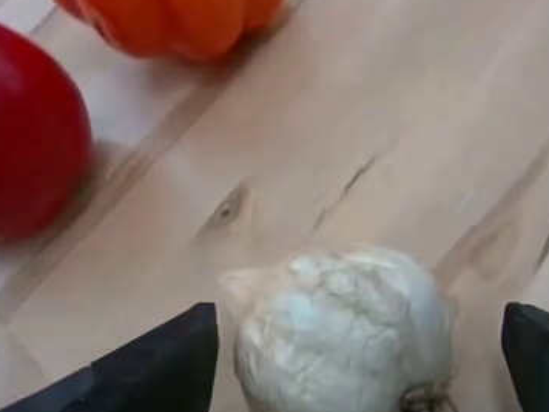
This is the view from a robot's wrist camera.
Is the white garlic at (x=341, y=351) in excess of 20 centimetres from the lens? Yes or no? no
Depth of the surface at (x=287, y=96) from the viewer in centimetres? approximately 17.1 centimetres
Measure how far the surface at (x=287, y=96) and the white garlic at (x=341, y=351) are from each other. (Unit: centimetres) approximately 10.8 centimetres
Guess how far the surface at (x=138, y=355) is from the lens. (Unit: centimetres) approximately 7.9 centimetres
What distance is there between the surface at (x=286, y=118) and the surface at (x=461, y=64) in centimetres? approximately 6.0 centimetres
Say which is nearer to the lens: the surface at (x=455, y=309) or the surface at (x=286, y=118). the surface at (x=455, y=309)
